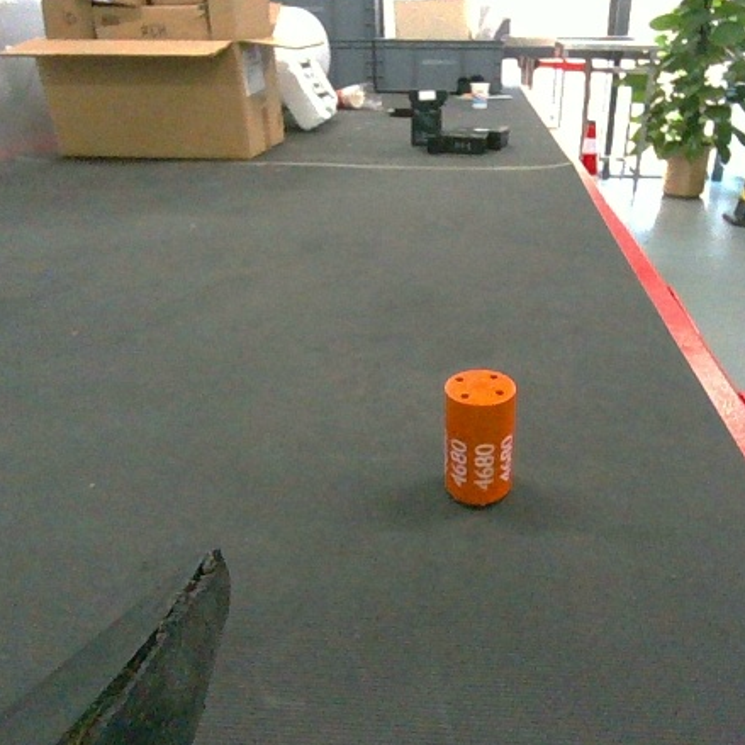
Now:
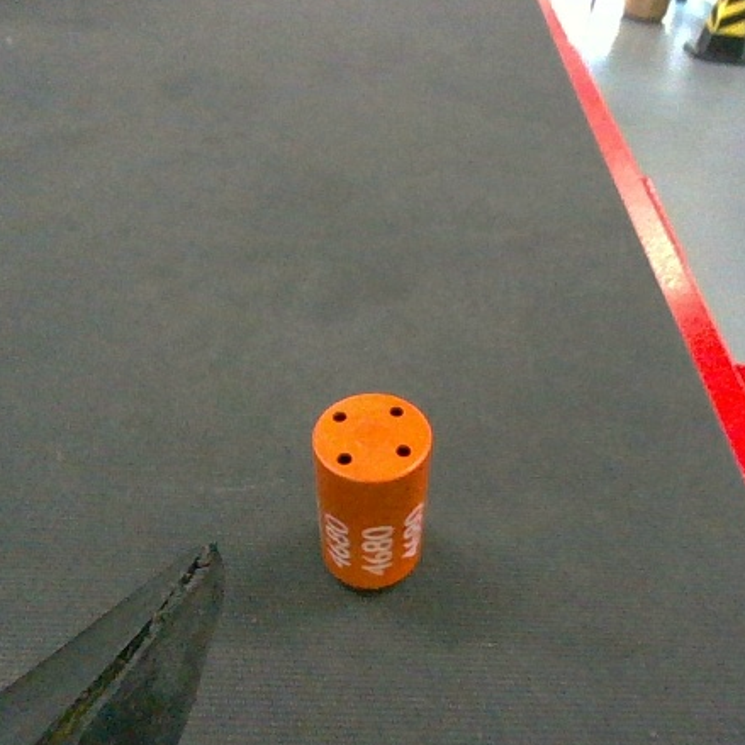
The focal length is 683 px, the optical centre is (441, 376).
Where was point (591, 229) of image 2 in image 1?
[627, 318]
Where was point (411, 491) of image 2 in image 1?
[505, 420]
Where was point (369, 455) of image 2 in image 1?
[479, 394]
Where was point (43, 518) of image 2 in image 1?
[264, 471]
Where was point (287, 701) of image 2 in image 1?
[430, 556]
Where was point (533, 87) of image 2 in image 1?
[579, 233]
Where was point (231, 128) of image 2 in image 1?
[353, 268]
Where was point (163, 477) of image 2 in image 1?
[337, 452]
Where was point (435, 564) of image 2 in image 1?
[520, 494]
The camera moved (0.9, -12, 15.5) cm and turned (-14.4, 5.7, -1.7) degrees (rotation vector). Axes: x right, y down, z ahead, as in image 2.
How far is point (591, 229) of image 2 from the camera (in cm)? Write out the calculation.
Same point in image 1: (627, 318)
Lens distortion: small
With the camera's turn undone = (627, 318) rotated by (14.4, -5.7, 1.7) degrees = (568, 146)
Shift in y = 146 − 229 = -83 px
Pixels from centre = 146 − 376 = -230 px
Depth = (focal length × move down − pixels from centre × move ahead) ÷ shift = (683 × (-12) − (-230) × 15.5) ÷ (-83) = (-8196 − (-3565)) ÷ (-83) = -4631 ÷ (-83) = 55.8 cm
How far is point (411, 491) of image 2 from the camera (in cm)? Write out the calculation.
Same point in image 1: (505, 420)
Lens distortion: small
With the camera's turn undone = (505, 420) rotated by (14.4, -5.7, 1.7) degrees = (438, 248)
Shift in y = 248 − 491 = -243 px
Pixels from centre = 248 − 376 = -128 px
Depth = (focal length × move down − pixels from centre × move ahead) ÷ shift = (683 × (-12) − (-128) × 15.5) ÷ (-243) = (-8196 − (-1984)) ÷ (-243) = -6212 ÷ (-243) = 25.6 cm
